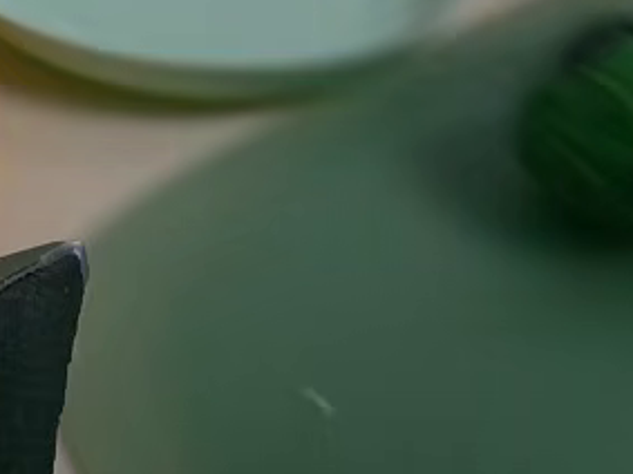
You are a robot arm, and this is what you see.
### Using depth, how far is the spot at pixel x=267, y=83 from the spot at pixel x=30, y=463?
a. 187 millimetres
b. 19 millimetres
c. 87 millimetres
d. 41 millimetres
a

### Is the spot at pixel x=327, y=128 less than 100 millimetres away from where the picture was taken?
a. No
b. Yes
a

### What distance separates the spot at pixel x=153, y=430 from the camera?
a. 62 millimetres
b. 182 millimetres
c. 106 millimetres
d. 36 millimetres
b

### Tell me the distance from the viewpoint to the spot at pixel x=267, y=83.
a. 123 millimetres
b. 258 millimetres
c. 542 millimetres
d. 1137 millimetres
b

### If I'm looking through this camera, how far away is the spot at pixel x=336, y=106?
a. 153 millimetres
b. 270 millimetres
b

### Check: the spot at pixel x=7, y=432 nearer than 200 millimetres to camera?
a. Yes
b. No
a

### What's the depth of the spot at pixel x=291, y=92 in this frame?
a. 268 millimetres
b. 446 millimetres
a

